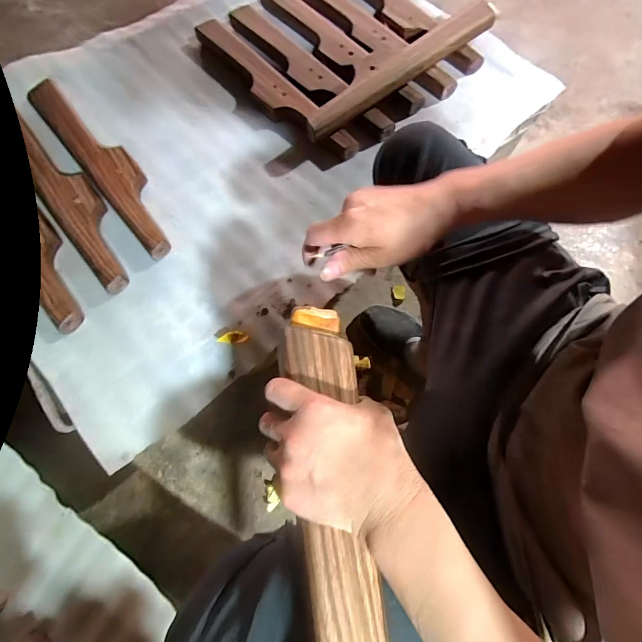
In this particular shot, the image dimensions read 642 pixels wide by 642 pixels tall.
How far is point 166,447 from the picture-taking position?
2.452 feet

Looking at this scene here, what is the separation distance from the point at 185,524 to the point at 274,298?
474mm

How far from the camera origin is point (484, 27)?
86.0 centimetres

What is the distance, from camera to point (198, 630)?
0.29 m

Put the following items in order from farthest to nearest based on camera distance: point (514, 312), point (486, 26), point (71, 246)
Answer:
1. point (486, 26)
2. point (71, 246)
3. point (514, 312)

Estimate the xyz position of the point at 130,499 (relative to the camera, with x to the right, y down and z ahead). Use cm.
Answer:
(-37.5, 35.2, 70.4)

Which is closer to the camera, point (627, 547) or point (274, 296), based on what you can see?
point (627, 547)

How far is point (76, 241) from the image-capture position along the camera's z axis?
0.70 metres

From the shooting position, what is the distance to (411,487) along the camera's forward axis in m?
0.24

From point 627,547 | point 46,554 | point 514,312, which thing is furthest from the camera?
point 46,554

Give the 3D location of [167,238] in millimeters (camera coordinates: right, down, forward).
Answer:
(-315, -169, 734)

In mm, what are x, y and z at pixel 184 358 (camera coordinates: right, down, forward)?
(-245, 67, 642)

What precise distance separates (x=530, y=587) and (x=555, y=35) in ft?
5.10

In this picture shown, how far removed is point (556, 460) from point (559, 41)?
4.760 feet

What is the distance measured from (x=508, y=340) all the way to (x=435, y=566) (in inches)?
9.77

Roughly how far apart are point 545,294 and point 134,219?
2.366 feet

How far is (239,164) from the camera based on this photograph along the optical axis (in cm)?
78.7

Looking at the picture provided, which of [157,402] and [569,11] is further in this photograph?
[569,11]

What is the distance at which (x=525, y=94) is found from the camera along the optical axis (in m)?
0.85

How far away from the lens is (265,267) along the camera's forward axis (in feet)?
2.26

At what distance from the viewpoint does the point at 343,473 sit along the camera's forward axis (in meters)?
0.25

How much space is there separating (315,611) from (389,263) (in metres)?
0.28
